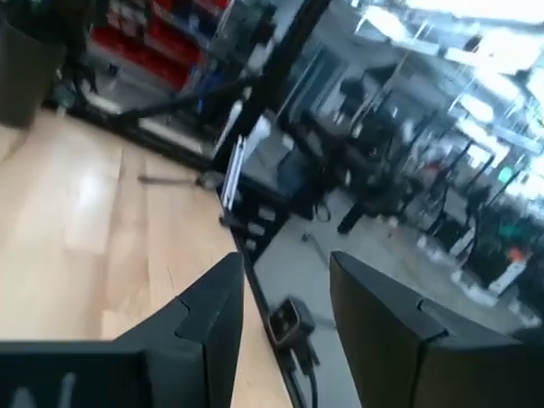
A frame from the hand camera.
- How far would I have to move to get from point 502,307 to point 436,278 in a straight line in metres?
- about 0.73 m
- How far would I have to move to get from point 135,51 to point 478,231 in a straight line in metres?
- about 4.47 m
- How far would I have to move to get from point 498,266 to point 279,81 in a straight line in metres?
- about 4.48 m
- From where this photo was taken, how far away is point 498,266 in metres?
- about 4.27 m
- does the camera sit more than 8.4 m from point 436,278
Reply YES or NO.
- NO
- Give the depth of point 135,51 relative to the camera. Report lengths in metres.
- about 4.07 m
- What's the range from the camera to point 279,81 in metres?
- about 0.73 m
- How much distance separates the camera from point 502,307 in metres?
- about 4.20 m
